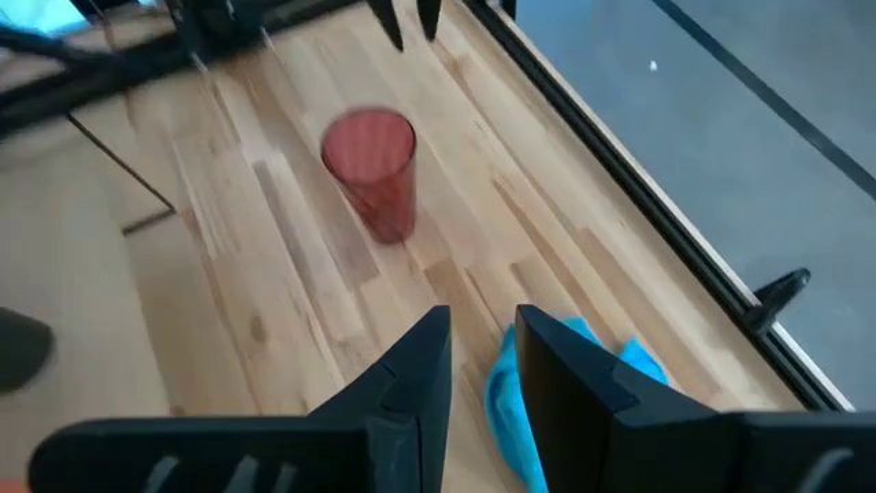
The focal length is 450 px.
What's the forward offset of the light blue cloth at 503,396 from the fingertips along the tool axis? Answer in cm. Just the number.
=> 25.7
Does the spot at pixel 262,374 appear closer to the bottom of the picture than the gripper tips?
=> yes
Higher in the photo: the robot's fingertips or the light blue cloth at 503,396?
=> the robot's fingertips
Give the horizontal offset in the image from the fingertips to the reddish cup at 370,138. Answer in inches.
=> left: 3.5
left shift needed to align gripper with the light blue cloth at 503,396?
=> no
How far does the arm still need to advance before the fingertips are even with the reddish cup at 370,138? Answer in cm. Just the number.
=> 36.8
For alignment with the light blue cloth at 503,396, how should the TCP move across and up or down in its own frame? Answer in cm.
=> right: 4.4 / down: 22.9
